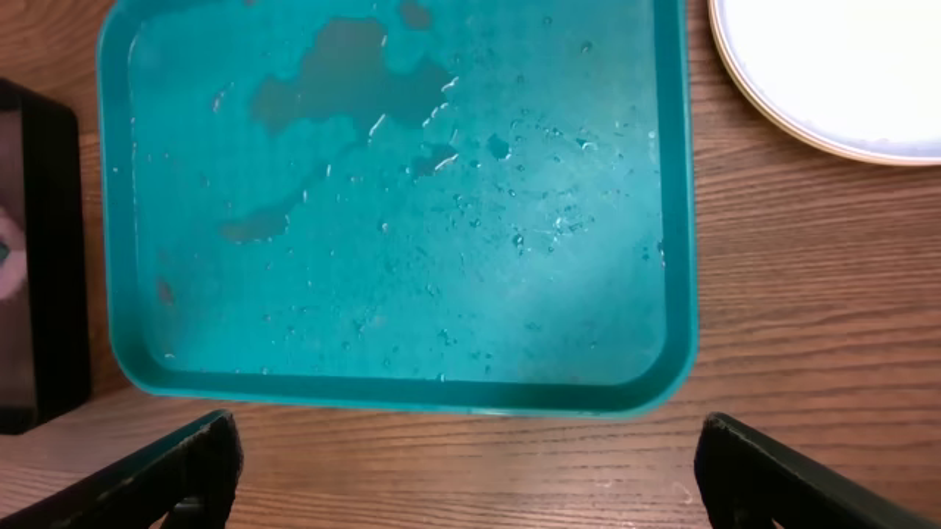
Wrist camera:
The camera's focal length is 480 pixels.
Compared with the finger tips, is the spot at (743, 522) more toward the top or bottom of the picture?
bottom
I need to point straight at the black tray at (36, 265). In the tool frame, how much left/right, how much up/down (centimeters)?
left: 32.4 centimeters and down: 7.7 centimeters
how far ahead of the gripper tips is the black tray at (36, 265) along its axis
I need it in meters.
approximately 0.246 meters
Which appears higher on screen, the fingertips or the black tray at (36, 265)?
the black tray at (36, 265)
